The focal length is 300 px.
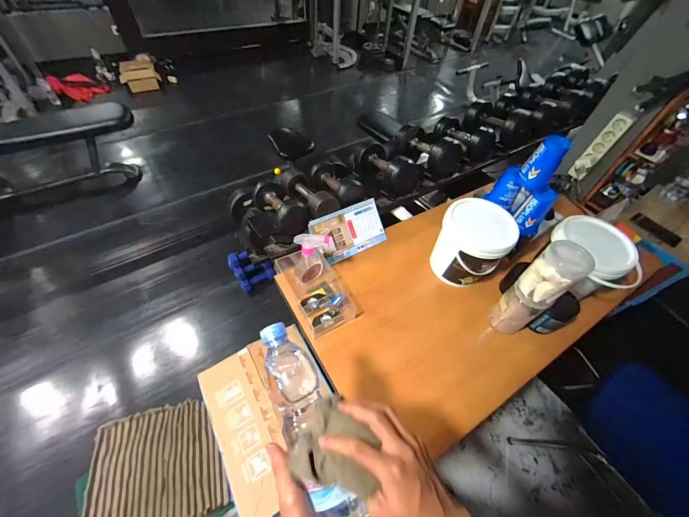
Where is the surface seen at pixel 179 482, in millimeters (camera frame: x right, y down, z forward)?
(-686, 930, 1234)

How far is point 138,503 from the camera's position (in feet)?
3.889

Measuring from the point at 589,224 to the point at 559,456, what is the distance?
1.236m

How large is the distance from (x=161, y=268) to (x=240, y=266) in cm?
54.0

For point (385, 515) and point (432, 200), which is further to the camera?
point (432, 200)

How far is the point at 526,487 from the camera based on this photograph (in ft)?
4.430

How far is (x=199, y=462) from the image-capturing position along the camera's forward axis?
1273 millimetres

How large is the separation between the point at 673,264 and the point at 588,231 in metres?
0.666

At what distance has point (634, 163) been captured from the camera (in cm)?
126.5

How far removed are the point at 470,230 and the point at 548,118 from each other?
3.901ft

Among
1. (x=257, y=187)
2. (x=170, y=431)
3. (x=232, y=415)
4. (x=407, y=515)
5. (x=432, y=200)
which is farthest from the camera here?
(x=432, y=200)

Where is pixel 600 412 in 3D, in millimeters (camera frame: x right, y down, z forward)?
(1315, 789, 1525)

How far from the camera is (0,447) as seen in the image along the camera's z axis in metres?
1.360

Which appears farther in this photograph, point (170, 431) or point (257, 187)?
point (170, 431)

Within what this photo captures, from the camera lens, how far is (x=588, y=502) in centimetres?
132.7

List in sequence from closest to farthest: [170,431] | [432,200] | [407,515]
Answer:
[407,515] < [170,431] < [432,200]

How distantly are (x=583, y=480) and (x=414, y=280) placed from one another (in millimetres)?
1360

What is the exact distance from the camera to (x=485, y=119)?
149.6 cm

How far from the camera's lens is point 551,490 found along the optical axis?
53.04 inches

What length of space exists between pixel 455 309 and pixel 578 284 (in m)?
0.345

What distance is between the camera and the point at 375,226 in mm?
1008

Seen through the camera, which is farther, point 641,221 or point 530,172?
point 641,221

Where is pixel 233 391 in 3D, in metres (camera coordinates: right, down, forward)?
(-0.277, 0.333, 0.740)
